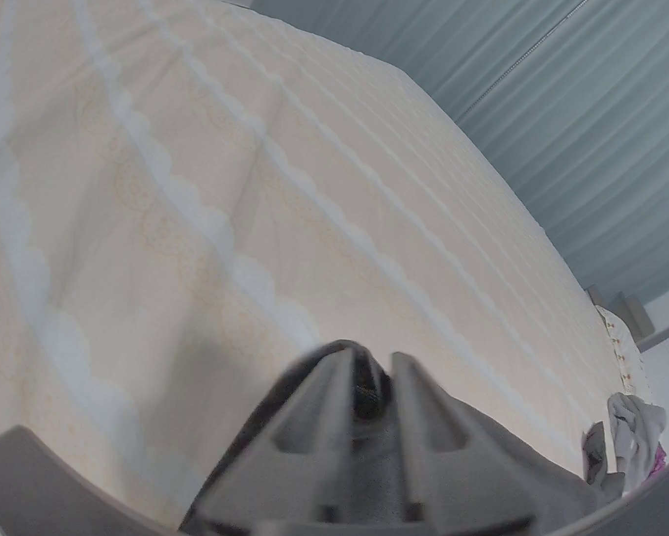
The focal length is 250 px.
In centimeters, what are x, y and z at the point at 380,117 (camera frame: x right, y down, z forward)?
(6.3, -22.2, 33.0)

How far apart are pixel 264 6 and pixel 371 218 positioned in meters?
2.124

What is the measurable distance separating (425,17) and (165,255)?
1.513m

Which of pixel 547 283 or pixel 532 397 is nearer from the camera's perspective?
pixel 532 397

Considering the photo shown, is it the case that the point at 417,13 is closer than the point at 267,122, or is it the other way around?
the point at 267,122

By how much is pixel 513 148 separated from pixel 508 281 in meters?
1.117

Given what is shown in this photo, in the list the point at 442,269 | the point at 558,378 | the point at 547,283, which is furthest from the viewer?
the point at 547,283

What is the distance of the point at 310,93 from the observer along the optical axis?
0.239 meters

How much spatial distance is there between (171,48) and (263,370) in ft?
0.829

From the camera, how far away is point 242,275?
0.114m

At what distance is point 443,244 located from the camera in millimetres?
234

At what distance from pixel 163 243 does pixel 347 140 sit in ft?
0.638

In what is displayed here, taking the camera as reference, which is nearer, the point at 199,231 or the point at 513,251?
the point at 199,231

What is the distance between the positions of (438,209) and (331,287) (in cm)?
19.3

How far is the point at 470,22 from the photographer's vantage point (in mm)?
744

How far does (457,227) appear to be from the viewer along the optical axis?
27.6 cm

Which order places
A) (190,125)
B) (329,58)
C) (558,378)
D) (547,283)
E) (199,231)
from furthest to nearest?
(547,283) → (329,58) → (558,378) → (190,125) → (199,231)

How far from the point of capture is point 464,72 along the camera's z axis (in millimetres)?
900

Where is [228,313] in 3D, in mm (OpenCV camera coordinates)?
(-44, 19, 104)

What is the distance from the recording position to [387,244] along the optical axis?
0.185 m

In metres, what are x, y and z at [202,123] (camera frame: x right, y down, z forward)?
(-0.087, -0.087, 0.139)

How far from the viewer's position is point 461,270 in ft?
0.757

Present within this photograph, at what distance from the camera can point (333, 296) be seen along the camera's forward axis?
137mm
